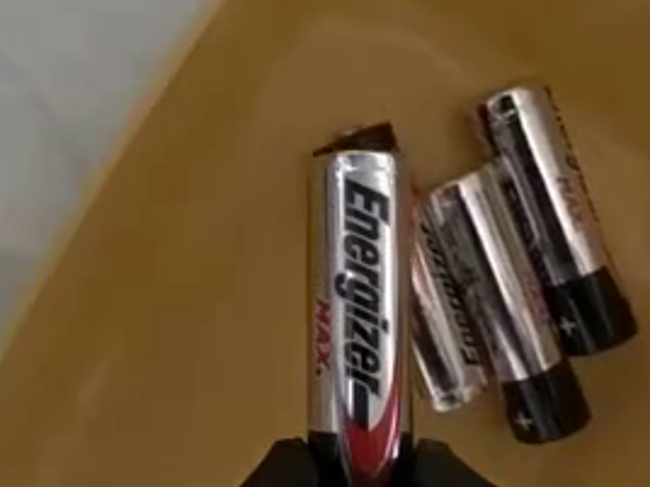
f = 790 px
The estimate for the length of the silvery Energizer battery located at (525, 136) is 46 millimetres.
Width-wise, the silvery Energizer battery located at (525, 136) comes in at 13 millimetres.
